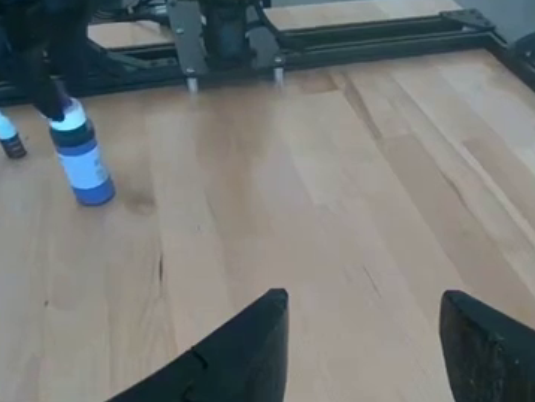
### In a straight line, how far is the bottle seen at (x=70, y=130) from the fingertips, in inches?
approx 14.5 inches

